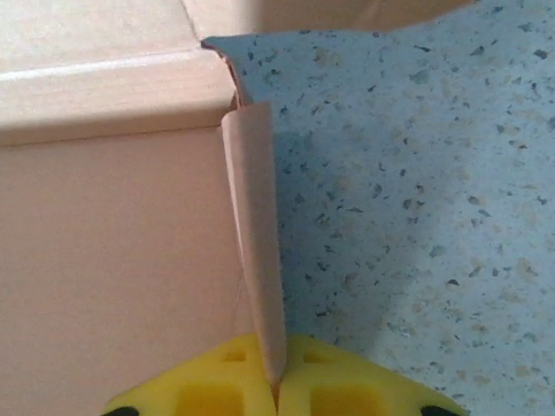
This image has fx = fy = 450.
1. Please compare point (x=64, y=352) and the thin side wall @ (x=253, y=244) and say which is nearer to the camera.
the thin side wall @ (x=253, y=244)
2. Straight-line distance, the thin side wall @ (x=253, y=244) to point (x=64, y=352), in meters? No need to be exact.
approx. 0.08 metres
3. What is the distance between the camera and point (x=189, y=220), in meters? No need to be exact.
approx. 0.11 metres
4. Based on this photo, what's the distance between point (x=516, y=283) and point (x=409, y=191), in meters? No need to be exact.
approx. 0.03 metres
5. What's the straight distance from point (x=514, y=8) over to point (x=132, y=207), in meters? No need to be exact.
approx. 0.10 metres
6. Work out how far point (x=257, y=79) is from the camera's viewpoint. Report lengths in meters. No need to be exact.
approx. 0.12 metres
